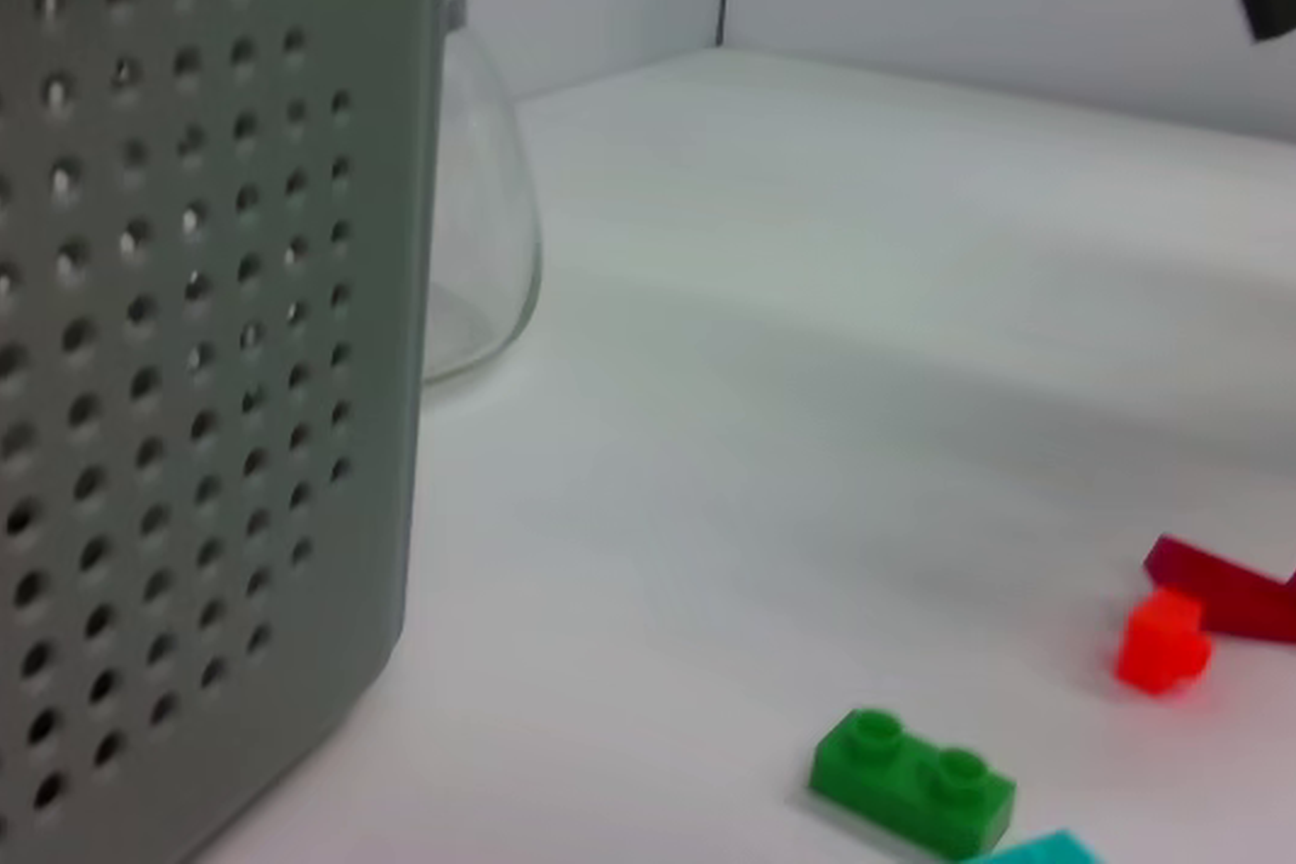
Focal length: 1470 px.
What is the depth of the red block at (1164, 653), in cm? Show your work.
True span ~ 2.0 cm
Endpoints: (1154, 692), (1180, 596)
Apparent span = sqrt((1180 - 1154)**2 + (692 - 596)**2) = 99 px
Distance from the camera = focal length * true span / apparent span = 1470 * 2.0 / 99 = 29.7 cm
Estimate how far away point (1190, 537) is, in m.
0.36
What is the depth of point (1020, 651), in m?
0.31
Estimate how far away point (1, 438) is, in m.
0.17
